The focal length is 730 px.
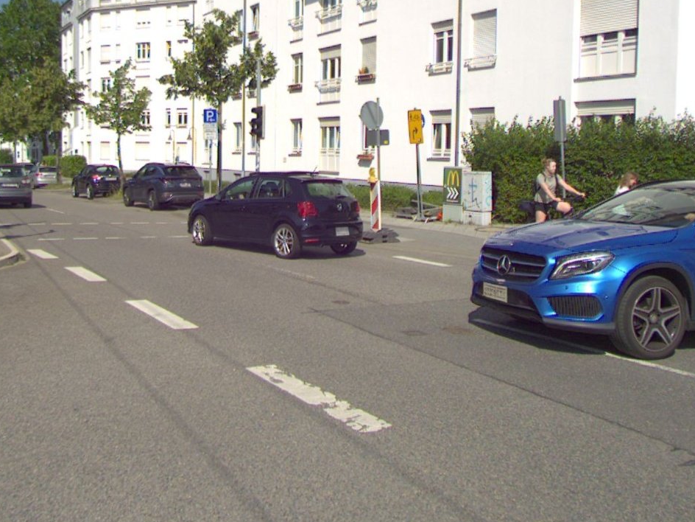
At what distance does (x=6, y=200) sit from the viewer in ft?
78.4

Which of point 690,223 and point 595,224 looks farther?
point 595,224

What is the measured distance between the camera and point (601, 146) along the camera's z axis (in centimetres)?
1772

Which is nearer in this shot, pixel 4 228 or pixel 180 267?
pixel 180 267

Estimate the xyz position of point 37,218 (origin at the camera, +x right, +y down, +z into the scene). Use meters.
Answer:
(-9.03, -1.14, 20.33)

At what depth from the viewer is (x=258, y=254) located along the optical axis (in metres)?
13.1

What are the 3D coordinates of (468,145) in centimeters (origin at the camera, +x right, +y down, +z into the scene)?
(345, -322, 2156)

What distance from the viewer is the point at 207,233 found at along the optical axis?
1418 cm

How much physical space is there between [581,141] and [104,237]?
446 inches

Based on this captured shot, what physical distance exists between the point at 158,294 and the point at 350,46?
2166 centimetres

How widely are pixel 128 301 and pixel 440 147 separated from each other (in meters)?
19.8

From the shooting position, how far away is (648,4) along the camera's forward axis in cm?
1805

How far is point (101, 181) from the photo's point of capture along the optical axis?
31343 millimetres

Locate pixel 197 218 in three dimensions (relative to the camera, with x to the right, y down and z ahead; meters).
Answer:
(-3.05, -0.82, 14.57)

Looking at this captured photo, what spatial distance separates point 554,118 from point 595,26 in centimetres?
260

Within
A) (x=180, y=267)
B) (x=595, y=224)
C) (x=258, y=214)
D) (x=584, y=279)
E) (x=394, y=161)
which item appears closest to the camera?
(x=584, y=279)

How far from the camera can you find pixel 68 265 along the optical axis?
10.7m

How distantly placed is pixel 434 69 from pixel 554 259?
19.0 m

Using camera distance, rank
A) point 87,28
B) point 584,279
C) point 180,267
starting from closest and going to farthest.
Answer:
point 584,279 → point 180,267 → point 87,28

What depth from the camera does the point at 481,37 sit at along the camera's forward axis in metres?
22.6

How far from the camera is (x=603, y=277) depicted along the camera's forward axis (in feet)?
21.1

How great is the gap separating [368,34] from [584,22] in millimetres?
9521
